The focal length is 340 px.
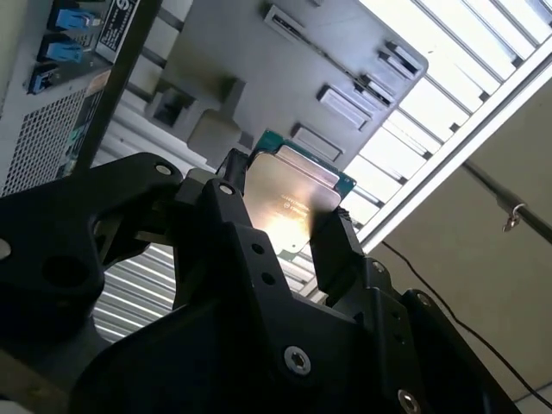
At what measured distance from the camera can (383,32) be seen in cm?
31.8

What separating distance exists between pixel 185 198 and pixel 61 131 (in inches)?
9.72

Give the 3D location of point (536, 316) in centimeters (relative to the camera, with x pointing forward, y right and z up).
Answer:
(173.5, 134.4, -56.5)

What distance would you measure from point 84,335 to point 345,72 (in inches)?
13.02

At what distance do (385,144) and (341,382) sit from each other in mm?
349

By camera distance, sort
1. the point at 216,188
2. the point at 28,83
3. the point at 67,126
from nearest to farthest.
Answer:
the point at 216,188 → the point at 28,83 → the point at 67,126

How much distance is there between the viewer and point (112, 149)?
1.254 feet

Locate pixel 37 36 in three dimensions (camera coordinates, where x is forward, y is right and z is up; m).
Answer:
(0.180, -0.127, 0.090)

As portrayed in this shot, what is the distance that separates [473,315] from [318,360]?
2.009 m

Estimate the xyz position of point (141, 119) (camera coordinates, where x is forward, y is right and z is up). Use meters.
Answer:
(0.365, -0.143, 0.093)

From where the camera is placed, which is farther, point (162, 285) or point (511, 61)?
point (162, 285)

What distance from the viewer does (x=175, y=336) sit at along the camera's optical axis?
64mm

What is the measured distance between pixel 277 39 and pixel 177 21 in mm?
95

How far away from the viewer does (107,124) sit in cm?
35.2

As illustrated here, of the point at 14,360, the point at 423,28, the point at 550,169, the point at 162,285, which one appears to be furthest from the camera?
the point at 550,169

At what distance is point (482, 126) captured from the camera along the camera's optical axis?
37.2 cm

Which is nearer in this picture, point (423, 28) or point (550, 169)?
point (423, 28)

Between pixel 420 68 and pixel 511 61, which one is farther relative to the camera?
pixel 511 61

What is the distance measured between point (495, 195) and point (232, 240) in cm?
62.5

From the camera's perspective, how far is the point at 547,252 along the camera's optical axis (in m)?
1.500

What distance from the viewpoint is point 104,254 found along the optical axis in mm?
88

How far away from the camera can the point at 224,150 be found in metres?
0.232

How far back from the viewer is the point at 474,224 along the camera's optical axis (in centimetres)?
142.1
